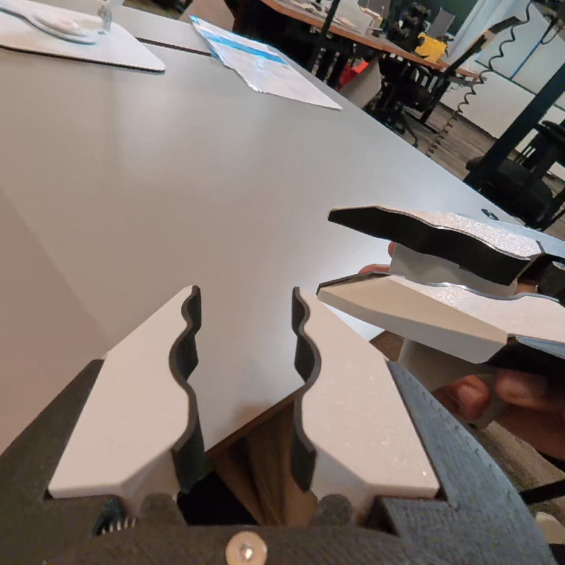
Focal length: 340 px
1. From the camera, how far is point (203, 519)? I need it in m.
0.15 m
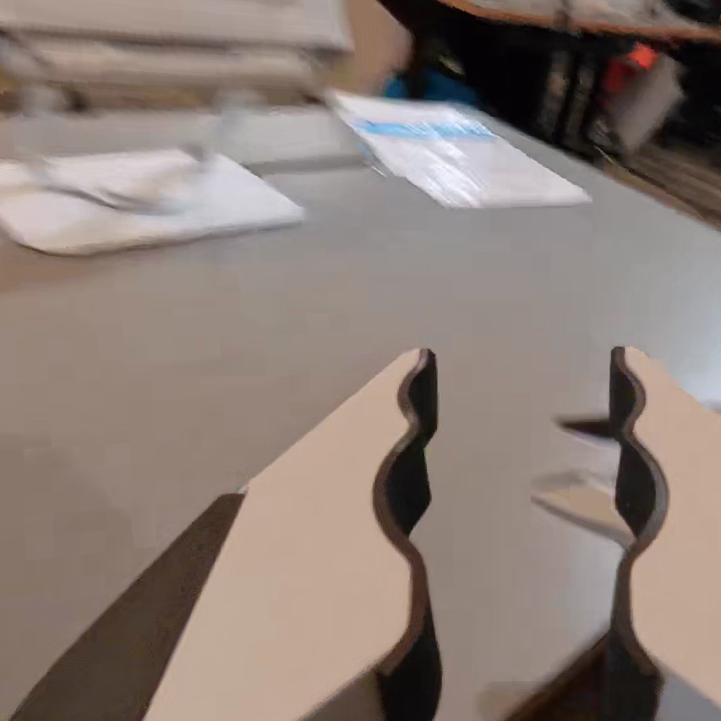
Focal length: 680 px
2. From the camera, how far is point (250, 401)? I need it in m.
0.45 m
